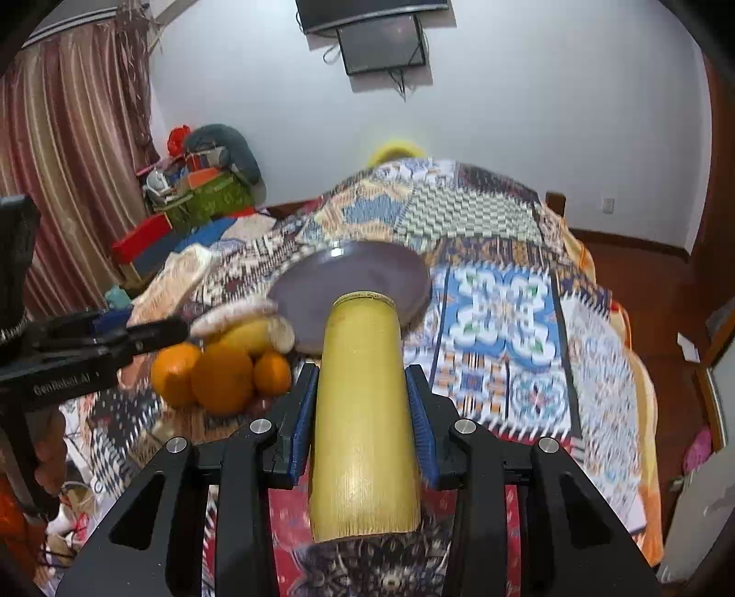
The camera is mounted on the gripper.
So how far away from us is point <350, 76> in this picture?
43.0in.
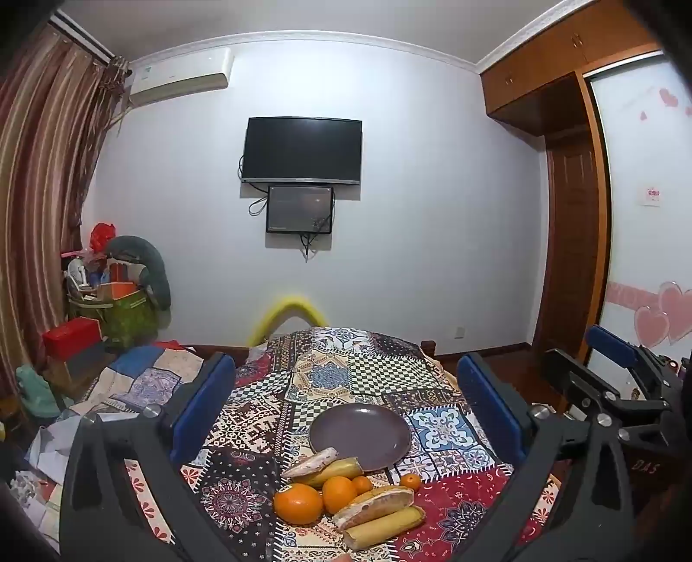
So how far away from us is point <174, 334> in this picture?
62.1in.
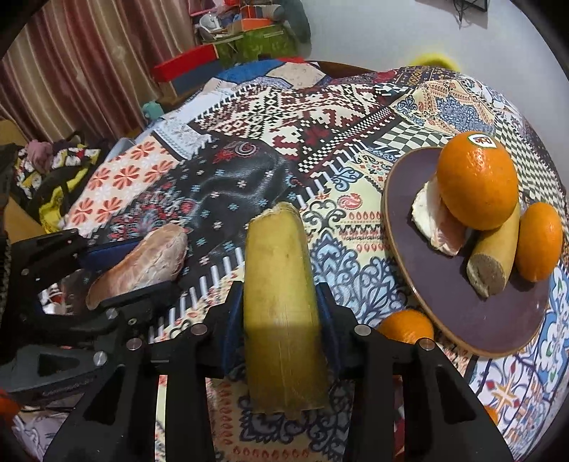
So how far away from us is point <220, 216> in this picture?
5.9in.
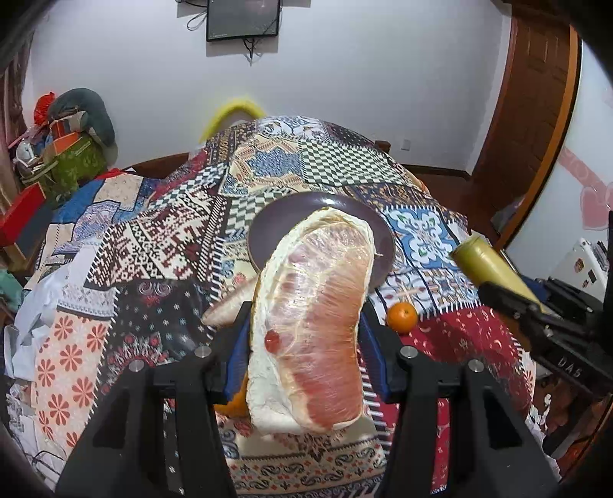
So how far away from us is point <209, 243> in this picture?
11.4in.
